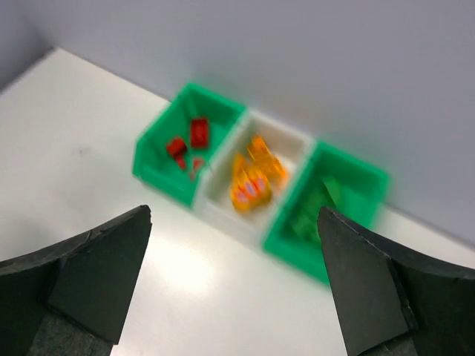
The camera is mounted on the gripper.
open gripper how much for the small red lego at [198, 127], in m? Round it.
0.03 m

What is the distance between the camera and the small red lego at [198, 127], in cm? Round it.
54 cm

